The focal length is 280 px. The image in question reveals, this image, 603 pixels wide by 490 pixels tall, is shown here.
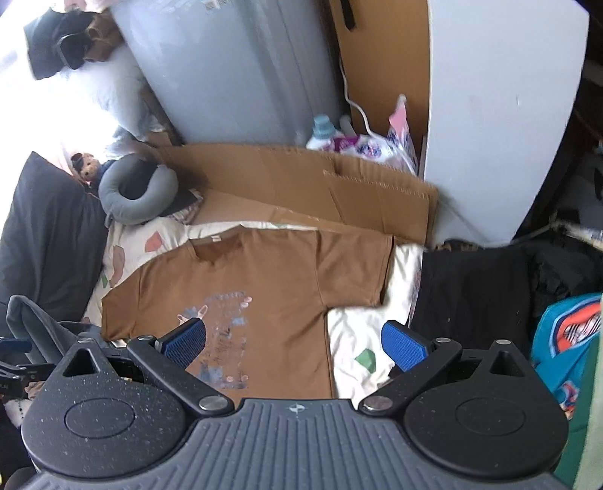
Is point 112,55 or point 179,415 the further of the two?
point 112,55

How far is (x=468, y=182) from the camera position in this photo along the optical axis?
451mm

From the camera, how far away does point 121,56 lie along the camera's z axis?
54.0 centimetres

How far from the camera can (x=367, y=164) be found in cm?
56.1

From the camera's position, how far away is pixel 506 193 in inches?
16.50

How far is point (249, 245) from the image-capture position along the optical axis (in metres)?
0.754

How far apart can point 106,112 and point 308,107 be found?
2.101 ft

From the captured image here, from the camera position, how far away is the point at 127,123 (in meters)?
0.684

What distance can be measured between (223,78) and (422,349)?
67.6 centimetres

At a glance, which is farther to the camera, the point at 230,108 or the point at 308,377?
the point at 230,108

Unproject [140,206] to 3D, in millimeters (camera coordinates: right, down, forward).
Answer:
(-503, -158, 784)

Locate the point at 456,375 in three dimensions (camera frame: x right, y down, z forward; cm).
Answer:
(5.3, 4.0, 7.8)

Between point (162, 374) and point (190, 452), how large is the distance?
0.031m

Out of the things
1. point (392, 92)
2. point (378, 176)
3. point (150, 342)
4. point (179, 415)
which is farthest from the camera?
point (392, 92)

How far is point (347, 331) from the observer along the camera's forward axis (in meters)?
0.583

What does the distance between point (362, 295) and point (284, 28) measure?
0.632m

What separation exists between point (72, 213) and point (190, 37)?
0.679 metres

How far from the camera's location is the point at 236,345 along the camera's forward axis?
0.619 meters

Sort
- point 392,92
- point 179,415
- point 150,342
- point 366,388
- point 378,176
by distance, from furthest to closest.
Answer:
1. point 392,92
2. point 378,176
3. point 366,388
4. point 150,342
5. point 179,415

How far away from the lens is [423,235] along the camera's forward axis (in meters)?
0.604

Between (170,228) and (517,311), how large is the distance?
949mm

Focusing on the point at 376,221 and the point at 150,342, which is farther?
the point at 376,221

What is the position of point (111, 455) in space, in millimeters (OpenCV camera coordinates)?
(-35, 37, 33)
